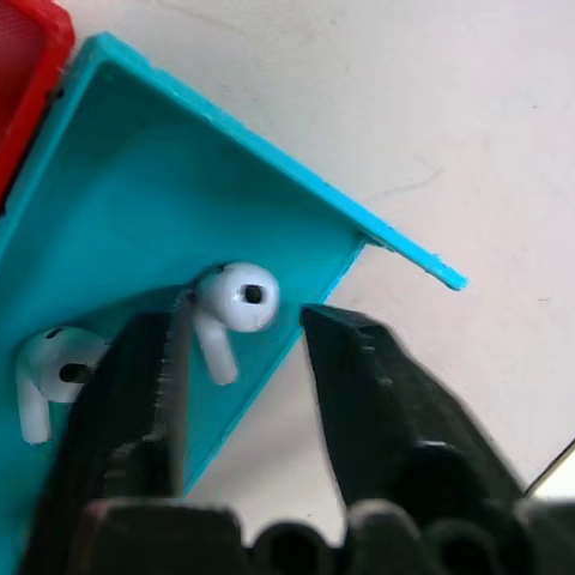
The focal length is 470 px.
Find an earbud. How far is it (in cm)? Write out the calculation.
Position in the image: (238, 298)
Opposite edges: (204, 354), (257, 266)
Size in pixels = sqrt((257 - 204)^2 + (354 - 266)^2) = 103 px
Physical size: about 2.3 cm
Depth = focal length * physical size / size in pixels = 470 * 2.3 / 103 = 10.5 cm
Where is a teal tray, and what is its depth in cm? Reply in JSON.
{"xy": [143, 188], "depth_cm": 9.2}
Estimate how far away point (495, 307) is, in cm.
14.1
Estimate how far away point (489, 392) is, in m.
0.154
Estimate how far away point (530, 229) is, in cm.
13.4
